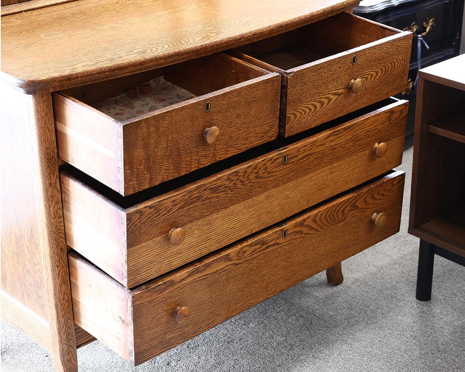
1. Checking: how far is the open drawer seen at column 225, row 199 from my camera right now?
Approx. 2.75 m.
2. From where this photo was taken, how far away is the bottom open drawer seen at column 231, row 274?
Approx. 2.83 m.
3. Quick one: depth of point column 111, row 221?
Approx. 2.56 m.
